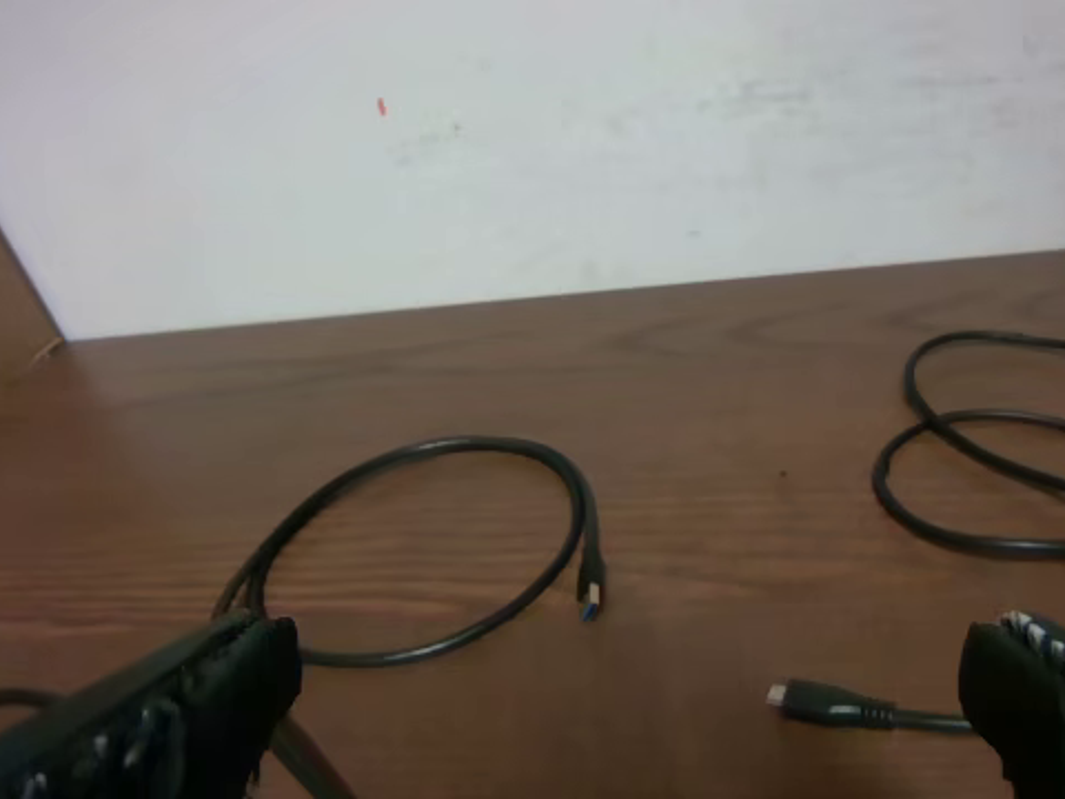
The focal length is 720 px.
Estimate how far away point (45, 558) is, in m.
0.398
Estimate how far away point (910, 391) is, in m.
0.436
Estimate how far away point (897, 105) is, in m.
0.548
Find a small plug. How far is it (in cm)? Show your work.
Location: (817, 702)
Edges: (769, 693), (895, 719)
Apparent size = sqrt((895 - 769)**2 + (719 - 693)**2) = 129 px
Physical size ~ 4.6 cm
Distance = focal length * physical size / apparent size = 720 * 4.6 / 129 = 25.7 cm
